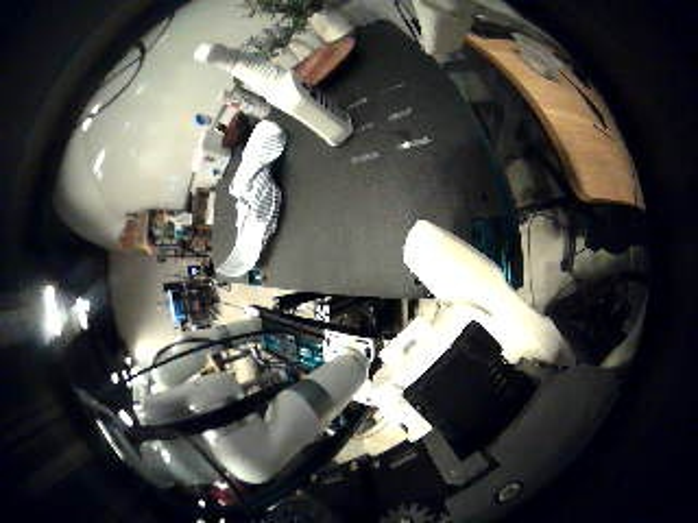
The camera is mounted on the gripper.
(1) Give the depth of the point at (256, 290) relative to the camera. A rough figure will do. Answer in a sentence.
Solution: It's about 2050 millimeters away.
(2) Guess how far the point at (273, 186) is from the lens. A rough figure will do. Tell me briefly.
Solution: Around 344 millimeters.
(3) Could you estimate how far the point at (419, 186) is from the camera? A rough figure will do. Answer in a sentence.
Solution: The depth is 195 millimeters.
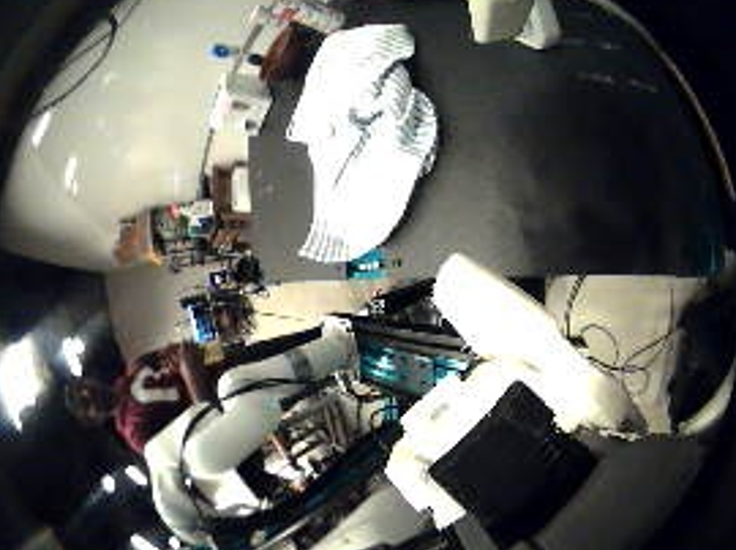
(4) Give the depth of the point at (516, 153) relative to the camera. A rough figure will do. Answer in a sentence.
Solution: It's about 171 millimeters away.
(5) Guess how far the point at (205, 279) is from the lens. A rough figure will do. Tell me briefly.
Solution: Around 3863 millimeters.
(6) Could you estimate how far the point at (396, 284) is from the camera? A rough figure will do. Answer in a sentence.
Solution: The depth is 1310 millimeters.
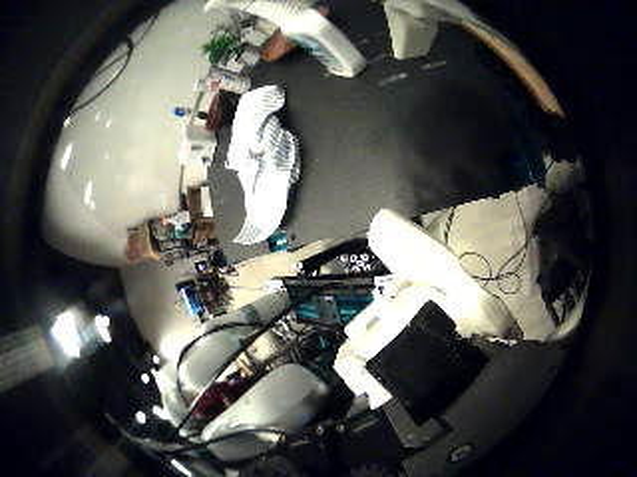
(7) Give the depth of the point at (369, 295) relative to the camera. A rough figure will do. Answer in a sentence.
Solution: It's about 336 millimeters away.
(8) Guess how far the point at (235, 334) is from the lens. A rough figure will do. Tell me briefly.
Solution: Around 346 millimeters.
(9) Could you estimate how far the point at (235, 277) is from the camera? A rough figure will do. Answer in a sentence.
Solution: The depth is 2981 millimeters.
